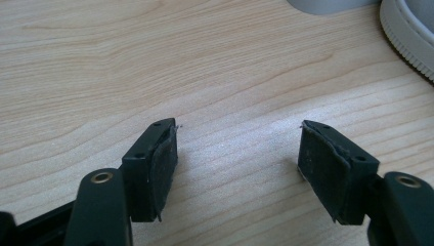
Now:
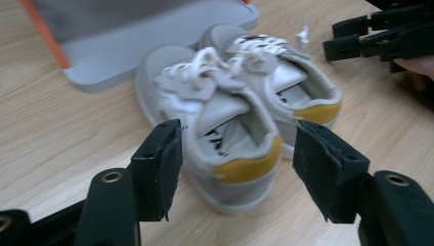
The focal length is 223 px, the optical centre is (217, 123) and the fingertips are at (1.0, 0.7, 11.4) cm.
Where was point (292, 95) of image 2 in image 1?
out of view
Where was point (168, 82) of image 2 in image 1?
out of view
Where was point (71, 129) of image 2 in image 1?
[299, 47]
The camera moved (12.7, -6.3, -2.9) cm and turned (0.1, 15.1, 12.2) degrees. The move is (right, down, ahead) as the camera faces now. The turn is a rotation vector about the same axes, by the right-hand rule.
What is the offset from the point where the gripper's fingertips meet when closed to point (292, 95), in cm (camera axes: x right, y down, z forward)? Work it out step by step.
Same point in image 1: out of view, so can't triangulate
Estimated depth ≈ 18.6 cm
Right of the camera = (x − centre x) × depth ÷ focal length = (292 − 217) × 18.6 ÷ 223 = 6.3 cm
Down from the camera = (y − centre y) × depth ÷ focal length = (95 − 123) × 18.6 ÷ 223 = -2.3 cm
Offset = (right, down, depth) − fingertips = (6.3, -2.3, 18.6) − (1.0, 0.7, 11.4) = (5.3, -3.0, 7.2) cm
Between the fingers? no
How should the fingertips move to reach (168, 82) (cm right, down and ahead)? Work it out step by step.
Same point in image 1: out of view, so can't triangulate
Estimated depth ≈ 15.6 cm
Right of the camera = (x − centre x) × depth ÷ focal length = (168 − 217) × 15.6 ÷ 223 = -3.4 cm
Down from the camera = (y − centre y) × depth ÷ focal length = (82 − 123) × 15.6 ÷ 223 = -2.9 cm
Offset = (right, down, depth) − fingertips = (-3.4, -2.9, 15.6) − (1.0, 0.7, 11.4) = (-4.4, -3.6, 4.2) cm
Between the fingers? no
